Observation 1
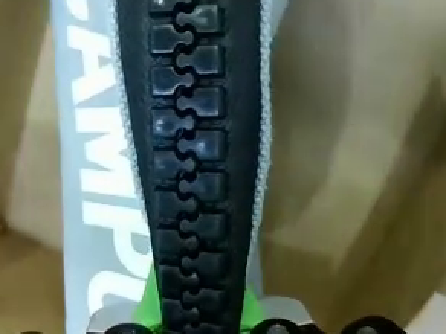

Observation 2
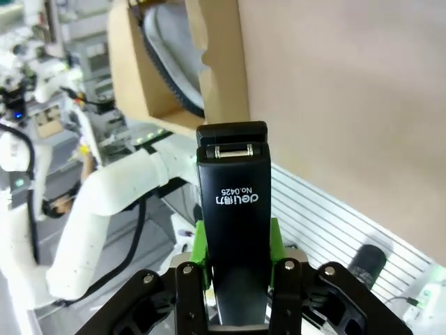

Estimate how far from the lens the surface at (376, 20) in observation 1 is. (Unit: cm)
21.6
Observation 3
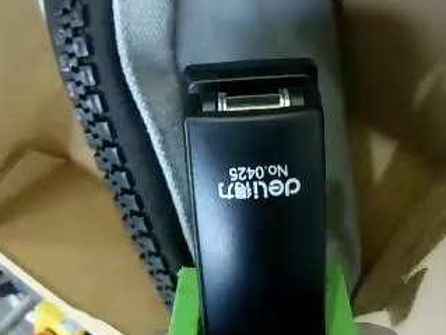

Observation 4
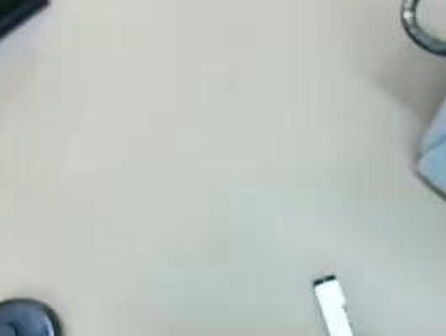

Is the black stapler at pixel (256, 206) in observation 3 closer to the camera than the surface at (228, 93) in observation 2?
Yes.
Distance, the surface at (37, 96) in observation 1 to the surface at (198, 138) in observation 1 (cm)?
17.8
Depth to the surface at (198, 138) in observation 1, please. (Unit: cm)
9.7
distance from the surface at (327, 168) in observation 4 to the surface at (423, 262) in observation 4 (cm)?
5.7
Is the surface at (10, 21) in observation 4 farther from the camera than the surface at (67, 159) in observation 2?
No.
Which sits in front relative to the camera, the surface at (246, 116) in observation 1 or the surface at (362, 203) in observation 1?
surface at (246, 116) in observation 1
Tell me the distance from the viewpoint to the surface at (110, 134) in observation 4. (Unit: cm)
25.7
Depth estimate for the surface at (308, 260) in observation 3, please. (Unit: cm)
10.2
